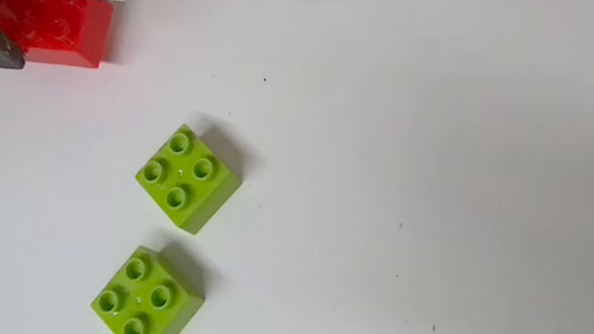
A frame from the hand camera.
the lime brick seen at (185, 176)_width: 3.6 cm
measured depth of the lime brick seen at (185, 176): 27.3 cm
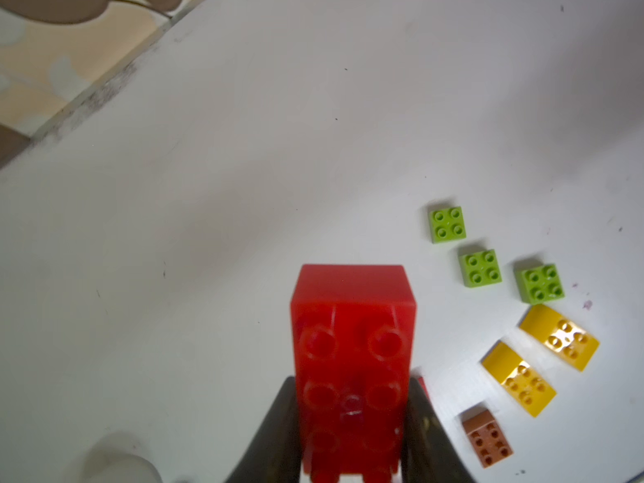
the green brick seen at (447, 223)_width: 3.5 cm
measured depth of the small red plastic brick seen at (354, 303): 6.7 cm
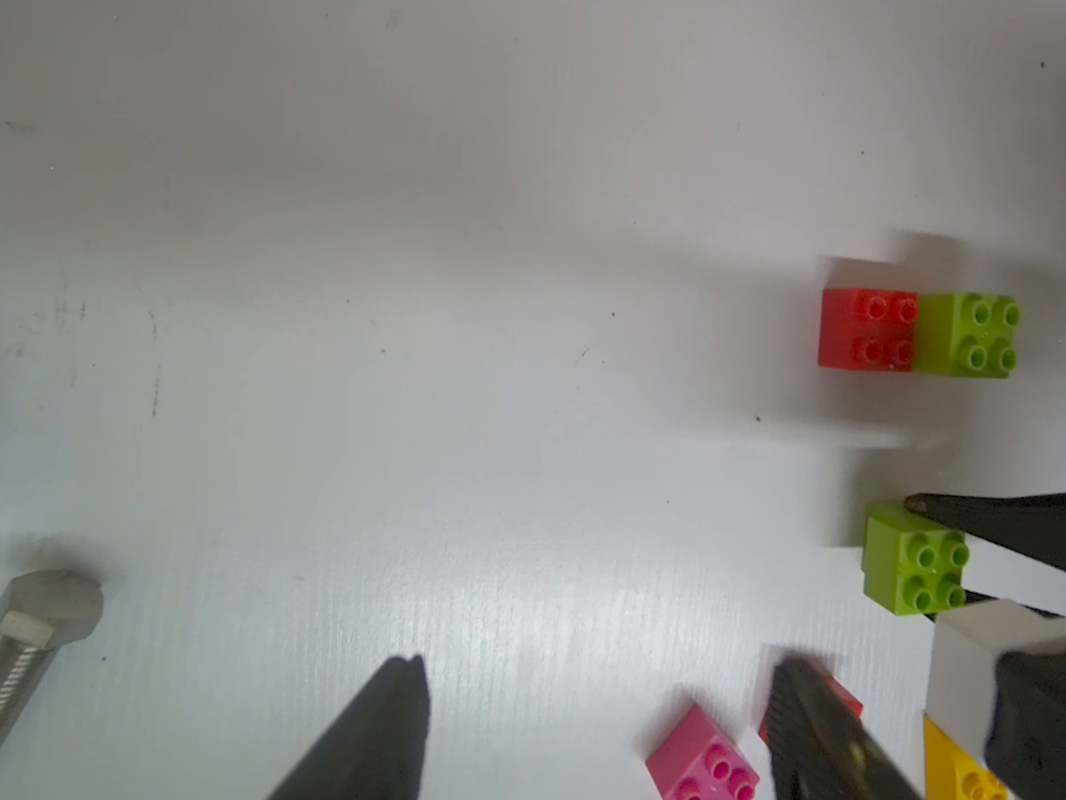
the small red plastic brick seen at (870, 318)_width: 3.9 cm
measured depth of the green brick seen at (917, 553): 23.9 cm
